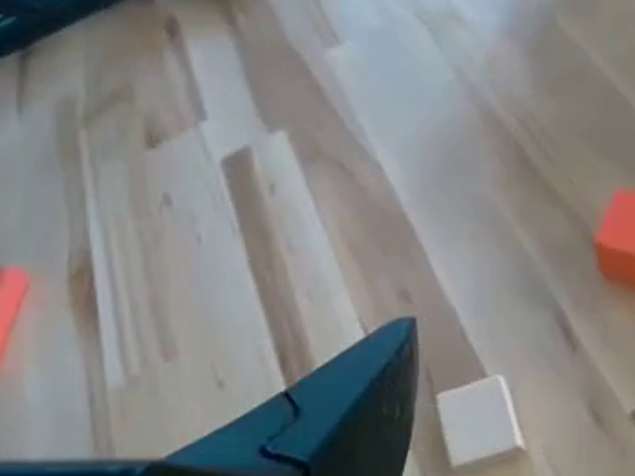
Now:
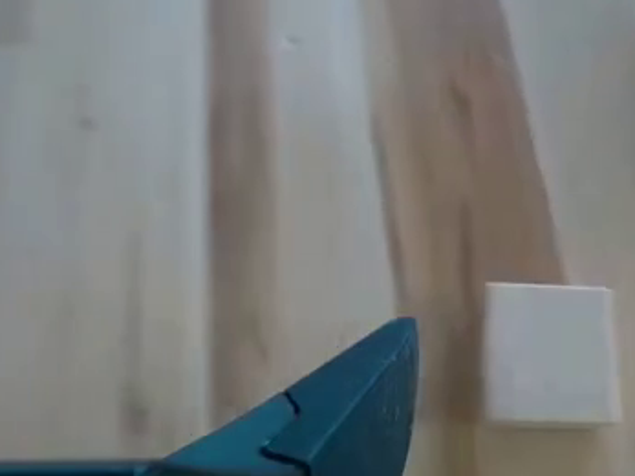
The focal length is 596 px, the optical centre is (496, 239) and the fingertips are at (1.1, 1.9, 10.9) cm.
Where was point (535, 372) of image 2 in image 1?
[470, 434]
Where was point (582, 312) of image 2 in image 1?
[489, 393]
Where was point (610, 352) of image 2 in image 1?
[508, 410]
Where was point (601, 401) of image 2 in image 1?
[511, 440]
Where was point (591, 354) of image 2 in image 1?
[498, 414]
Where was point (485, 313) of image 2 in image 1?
[438, 410]
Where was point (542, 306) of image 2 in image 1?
[466, 397]
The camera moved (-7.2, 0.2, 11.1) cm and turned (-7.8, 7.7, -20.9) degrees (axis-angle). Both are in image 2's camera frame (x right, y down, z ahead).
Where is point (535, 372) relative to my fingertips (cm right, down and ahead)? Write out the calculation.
Same point in image 1: (470, 434)
Lens distortion: small
Corrected for the turn = (470, 434) rotated by (7.8, -7.7, 20.9) degrees = (339, 316)
Parallax in x = 339 − 535 = -196 px
Pixels from centre = 339 − 496 = -157 px
Depth = (focal length × move right − pixels from centre × move ahead) / parallax = (596 × (-7.2) − (-157) × 11.1) / (-196) = (-4291.2 − (-1742.7)) / (-196) = -2548.5 / (-196) = 13.0 cm
Right of the camera = (x − centre x) × depth / focal length = (535 − 496) × 13.0 / 596 = 0.9 cm
Down from the camera = (y − centre y) × depth / focal length = (372 − 239) × 13.0 / 596 = 2.9 cm
From the fingertips = (right, down, depth) − fingertips = (0.9, 2.9, 13.0) − (1.1, 1.9, 10.9) = (-0.2, 1.0, 2.1) cm
Would the fingertips close on that exact spot? no
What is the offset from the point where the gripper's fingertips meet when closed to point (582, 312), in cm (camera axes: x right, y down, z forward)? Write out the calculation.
Same point in image 1: (489, 393)
Lens distortion: small
Corrected for the turn = (489, 393) rotated by (7.8, -7.7, 20.9) degrees = (371, 285)
Parallax in x = 371 − 582 = -211 px
Pixels from centre = 371 − 496 = -125 px
Depth = (focal length × move right − pixels from centre × move ahead) / parallax = (596 × (-7.2) − (-125) × 11.1) / (-211) = (-4291.2 − (-1387.5)) / (-211) = -2903.7 / (-211) = 13.8 cm
Right of the camera = (x − centre x) × depth / focal length = (582 − 496) × 13.8 / 596 = 2.0 cm
Down from the camera = (y − centre y) × depth / focal length = (312 − 239) × 13.8 / 596 = 1.7 cm
From the fingertips = (right, down, depth) − fingertips = (2.0, 1.7, 13.8) − (1.1, 1.9, 10.9) = (0.9, -0.2, 2.9) cm
Would the fingertips close on that exact spot? no
